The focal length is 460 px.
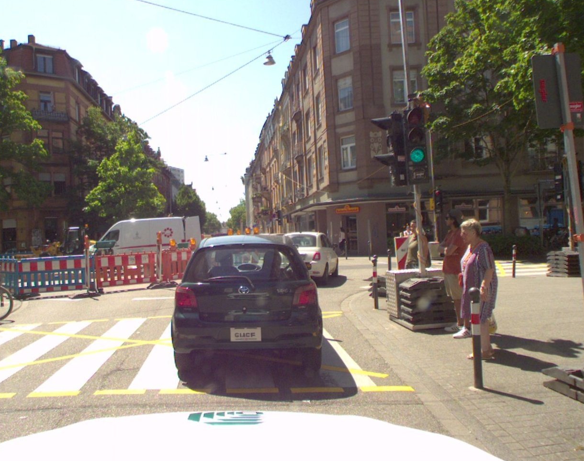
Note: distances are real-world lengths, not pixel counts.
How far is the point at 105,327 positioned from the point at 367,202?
2127 cm

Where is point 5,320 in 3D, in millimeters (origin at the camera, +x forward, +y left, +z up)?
(8715, 5929, -1824)

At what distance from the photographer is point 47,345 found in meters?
6.25

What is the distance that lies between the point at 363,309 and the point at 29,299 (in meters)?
9.03

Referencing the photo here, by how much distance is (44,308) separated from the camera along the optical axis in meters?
10.2

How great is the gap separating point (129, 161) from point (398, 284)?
29.1 metres

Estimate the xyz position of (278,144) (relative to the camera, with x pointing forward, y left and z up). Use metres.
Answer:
(54.70, 2.04, 9.96)

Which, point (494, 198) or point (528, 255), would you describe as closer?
point (528, 255)

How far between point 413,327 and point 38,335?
5918 millimetres

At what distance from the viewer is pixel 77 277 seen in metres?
17.3

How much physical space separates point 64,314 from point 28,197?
25.6 metres

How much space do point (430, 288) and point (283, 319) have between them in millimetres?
3389

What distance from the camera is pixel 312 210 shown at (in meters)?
34.2

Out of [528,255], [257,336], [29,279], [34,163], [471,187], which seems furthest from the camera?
[34,163]

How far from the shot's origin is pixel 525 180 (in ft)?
96.9

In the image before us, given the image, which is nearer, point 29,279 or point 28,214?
point 29,279

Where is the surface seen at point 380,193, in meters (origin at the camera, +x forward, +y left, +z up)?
(28.32, -4.86, 2.12)

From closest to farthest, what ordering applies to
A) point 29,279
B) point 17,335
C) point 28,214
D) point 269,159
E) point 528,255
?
point 17,335 < point 29,279 < point 528,255 < point 28,214 < point 269,159

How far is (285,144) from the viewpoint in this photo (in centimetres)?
5000

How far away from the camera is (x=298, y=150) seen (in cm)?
4129

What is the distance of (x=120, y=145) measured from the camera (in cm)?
3318

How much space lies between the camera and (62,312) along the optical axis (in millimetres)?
9345

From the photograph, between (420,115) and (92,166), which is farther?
(92,166)
